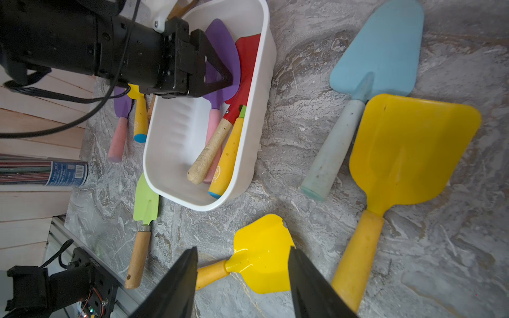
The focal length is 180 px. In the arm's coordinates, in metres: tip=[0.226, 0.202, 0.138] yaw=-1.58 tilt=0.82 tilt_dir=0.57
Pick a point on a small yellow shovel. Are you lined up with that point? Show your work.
Small yellow shovel: pixel (261, 264)
Spot straight below the gripper: (301, 224)
Offset right in the picture ~ -0.048 m
Offset up in the picture ~ -0.046 m
Picture right, in the arm's axes = (cos(yaw), sin(yaw)) = (cos(-1.58), sin(-1.58)) = (-0.009, -1.000)
Picture up, in the arm's axes = (-sin(yaw), cos(yaw)) = (1.000, -0.009)
Move = offset right * picture right + offset up * picture up = -0.048 * (-0.009, -1.000) + (-0.046) * (1.000, -0.009) = (-0.046, 0.048) m
New position = tip + move = (0.226, 0.202) + (-0.046, 0.048) = (0.180, 0.250) m
Distance to move = sqrt((-0.046)**2 + 0.048**2) = 0.066 m
Lined up (within 0.02 m)? 0.066 >= 0.02, so no
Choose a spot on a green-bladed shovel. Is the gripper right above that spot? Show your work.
Green-bladed shovel: pixel (230, 154)
Spot straight below the gripper: (301, 224)
Offset right in the picture ~ -0.075 m
Offset up in the picture ~ 0.077 m
Picture right, in the arm's axes = (cos(yaw), sin(yaw)) = (cos(-1.58), sin(-1.58)) = (-0.009, -1.000)
Picture up, in the arm's axes = (-sin(yaw), cos(yaw)) = (1.000, -0.009)
Move = offset right * picture right + offset up * picture up = -0.075 * (-0.009, -1.000) + 0.077 * (1.000, -0.009) = (0.078, 0.074) m
New position = tip + move = (0.226, 0.202) + (0.078, 0.074) = (0.304, 0.276) m
Distance to move = sqrt(0.078**2 + 0.074**2) = 0.108 m
Lined up (within 0.02 m)? 0.108 >= 0.02, so no
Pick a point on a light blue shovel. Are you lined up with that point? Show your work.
Light blue shovel: pixel (385, 49)
Spot straight below the gripper: (301, 224)
Offset right in the picture ~ 0.095 m
Offset up in the picture ~ 0.167 m
Picture right, in the arm's axes = (cos(yaw), sin(yaw)) = (cos(-1.58), sin(-1.58)) = (-0.009, -1.000)
Picture up, in the arm's axes = (-sin(yaw), cos(yaw)) = (1.000, -0.009)
Move = offset right * picture right + offset up * picture up = 0.095 * (-0.009, -1.000) + 0.167 * (1.000, -0.009) = (0.166, -0.097) m
New position = tip + move = (0.226, 0.202) + (0.166, -0.097) = (0.392, 0.105) m
Distance to move = sqrt(0.166**2 + (-0.097)**2) = 0.192 m
Lined up (within 0.02 m)? 0.192 >= 0.02, so no
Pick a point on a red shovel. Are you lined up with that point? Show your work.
Red shovel: pixel (248, 54)
Spot straight below the gripper: (301, 224)
Offset right in the picture ~ -0.056 m
Offset up in the picture ~ 0.211 m
Picture right, in the arm's axes = (cos(yaw), sin(yaw)) = (cos(-1.58), sin(-1.58)) = (-0.009, -1.000)
Picture up, in the arm's axes = (-sin(yaw), cos(yaw)) = (1.000, -0.009)
Move = offset right * picture right + offset up * picture up = -0.056 * (-0.009, -1.000) + 0.211 * (1.000, -0.009) = (0.212, 0.054) m
New position = tip + move = (0.226, 0.202) + (0.212, 0.054) = (0.438, 0.256) m
Distance to move = sqrt(0.212**2 + 0.054**2) = 0.219 m
Lined up (within 0.02 m)? 0.219 >= 0.02, so no
